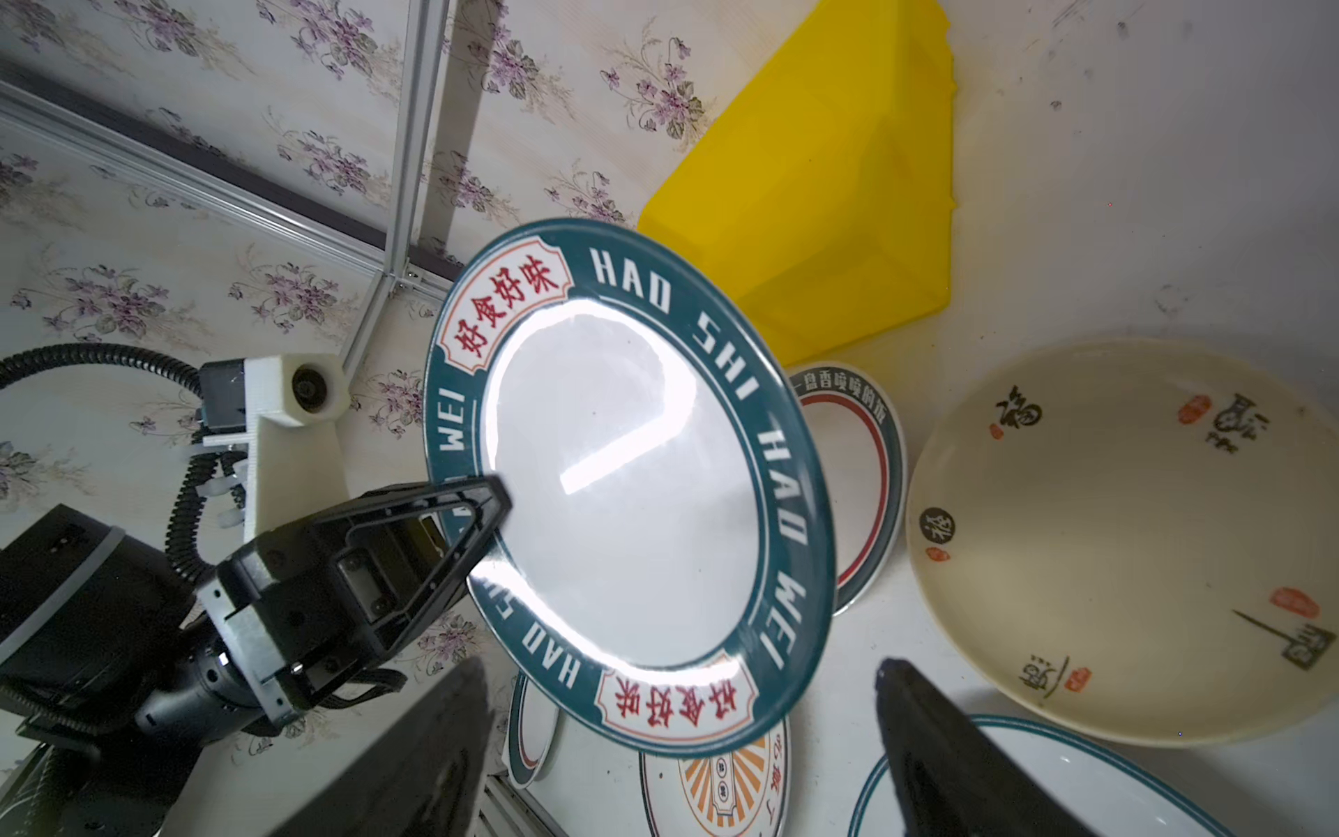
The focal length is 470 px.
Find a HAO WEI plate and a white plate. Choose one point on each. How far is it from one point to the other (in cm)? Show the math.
HAO WEI plate: pixel (607, 388), depth ~ 15.6 cm
White plate: pixel (1123, 803), depth ~ 16.6 cm
Gap across the image ~ 22.8 cm
Depth gap = 16.6 - 15.6 = 1.0 cm
Straight-line distance = sqrt(gap across the image**2 + depth gap**2) = sqrt(22.8**2 + 1.0**2) = 22.8 cm
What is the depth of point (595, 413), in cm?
16.2
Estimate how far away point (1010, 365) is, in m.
0.243
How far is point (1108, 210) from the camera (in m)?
0.237
